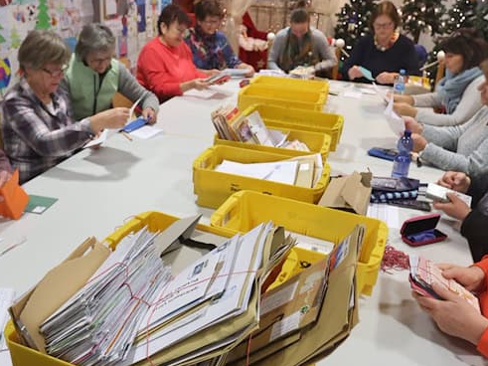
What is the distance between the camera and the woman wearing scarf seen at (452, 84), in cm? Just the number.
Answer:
270.9
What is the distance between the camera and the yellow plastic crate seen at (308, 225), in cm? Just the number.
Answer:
136.9
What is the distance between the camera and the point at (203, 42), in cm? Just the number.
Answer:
357.4
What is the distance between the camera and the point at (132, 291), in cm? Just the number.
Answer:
90.7
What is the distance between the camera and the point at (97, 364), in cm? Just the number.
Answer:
82.6
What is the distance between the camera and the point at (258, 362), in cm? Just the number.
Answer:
82.5
